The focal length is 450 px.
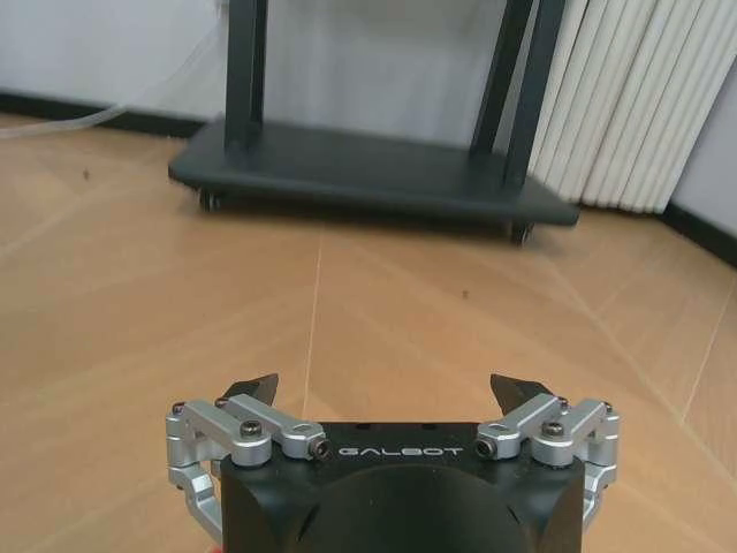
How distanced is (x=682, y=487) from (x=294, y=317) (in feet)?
1.36

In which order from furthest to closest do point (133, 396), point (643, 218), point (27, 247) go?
1. point (643, 218)
2. point (27, 247)
3. point (133, 396)

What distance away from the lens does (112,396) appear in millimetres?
387

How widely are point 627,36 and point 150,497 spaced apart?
109.8 cm

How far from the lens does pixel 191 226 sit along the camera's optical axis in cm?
69.4

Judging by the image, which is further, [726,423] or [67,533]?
[726,423]

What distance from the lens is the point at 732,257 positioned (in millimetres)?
897

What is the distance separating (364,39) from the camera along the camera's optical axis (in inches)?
39.63

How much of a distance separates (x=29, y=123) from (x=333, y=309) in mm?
935

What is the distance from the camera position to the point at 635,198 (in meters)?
1.05

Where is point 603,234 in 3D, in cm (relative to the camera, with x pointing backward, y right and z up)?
(-94.1, 51.0, 9.7)

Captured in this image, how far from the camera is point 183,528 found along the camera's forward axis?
303mm

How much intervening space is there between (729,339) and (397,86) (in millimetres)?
815

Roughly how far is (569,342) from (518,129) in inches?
16.97

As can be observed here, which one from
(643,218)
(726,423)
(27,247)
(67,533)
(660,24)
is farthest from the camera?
(643,218)

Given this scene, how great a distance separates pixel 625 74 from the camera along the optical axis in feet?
3.04

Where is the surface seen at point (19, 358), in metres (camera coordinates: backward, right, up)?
(-0.409, -0.313, -0.072)

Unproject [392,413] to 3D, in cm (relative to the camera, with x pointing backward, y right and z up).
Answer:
(-42.3, 2.9, -12.5)

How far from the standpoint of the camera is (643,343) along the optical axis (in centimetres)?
59.8

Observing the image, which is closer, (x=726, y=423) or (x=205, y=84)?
(x=726, y=423)

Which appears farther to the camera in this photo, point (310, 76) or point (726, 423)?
point (310, 76)

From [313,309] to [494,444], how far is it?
1.419 ft

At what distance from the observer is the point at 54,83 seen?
101.8cm
